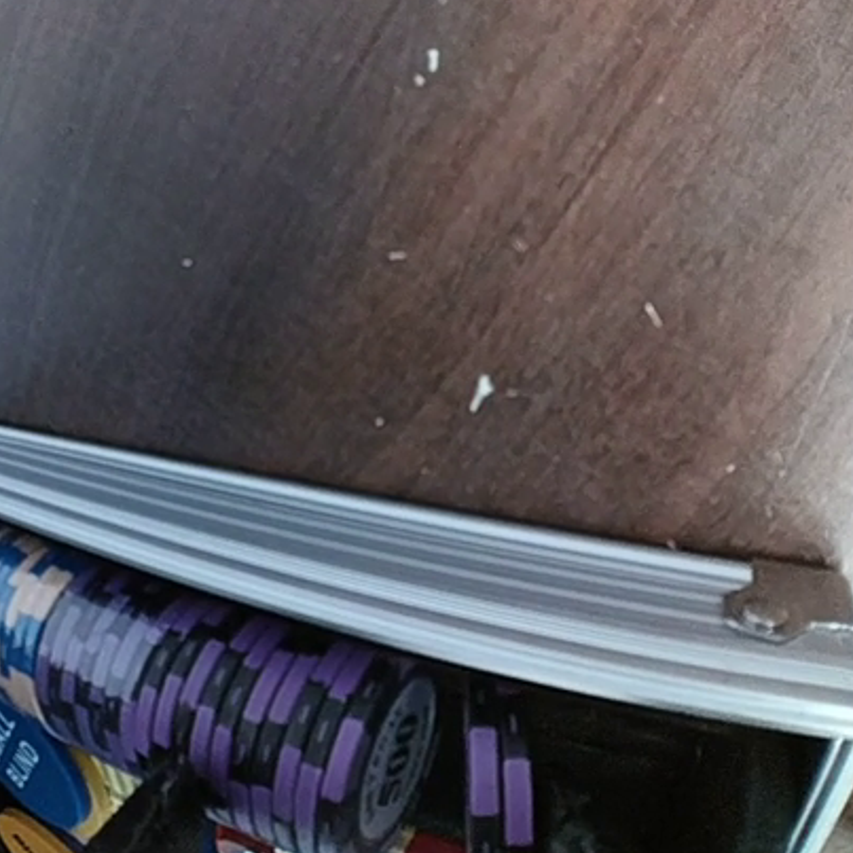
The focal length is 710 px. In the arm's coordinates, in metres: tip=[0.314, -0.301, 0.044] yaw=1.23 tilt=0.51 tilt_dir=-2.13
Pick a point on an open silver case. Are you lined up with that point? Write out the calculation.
Open silver case: at (354, 570)
Spot straight below the gripper: (360, 801)
Error right in the picture ≈ -0.006 m
Error up in the picture ≈ 0.034 m
Picture right, in the arm's axes = (cos(yaw), sin(yaw)) = (cos(1.23), sin(1.23)) = (0.334, 0.942)
Picture up, in the arm's axes = (-sin(yaw), cos(yaw)) = (-0.942, 0.334)
Move = error right × picture right + error up × picture up = -0.006 × (0.334, 0.942) + 0.034 × (-0.942, 0.334) = (-0.034, 0.006) m
Target = tip + move = (0.314, -0.301) + (-0.034, 0.006) = (0.280, -0.295) m
Distance to move = √((-0.034)² + 0.006²) = 0.035 m
Lined up (within 0.02 m)? 0.035 ≥ 0.02, so no
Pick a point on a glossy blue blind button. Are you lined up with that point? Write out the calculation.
Glossy blue blind button: at (7, 750)
Spot straight below the gripper: (360, 801)
Error right in the picture ≈ -0.099 m
Error up in the picture ≈ -0.042 m (measured parallel to the ground, though from here the point appears above the landing spot)
Picture right, in the arm's axes = (cos(yaw), sin(yaw)) = (cos(1.23), sin(1.23)) = (0.334, 0.942)
Picture up, in the arm's axes = (-sin(yaw), cos(yaw)) = (-0.942, 0.334)
Move = error right × picture right + error up × picture up = -0.099 × (0.334, 0.942) + (-0.042) × (-0.942, 0.334) = (0.006, -0.107) m
Target = tip + move = (0.314, -0.301) + (0.006, -0.107) = (0.320, -0.408) m
Distance to move = √(0.006² + (-0.107)²) = 0.107 m
Lined up (within 0.02 m)? 0.107 ≥ 0.02, so no
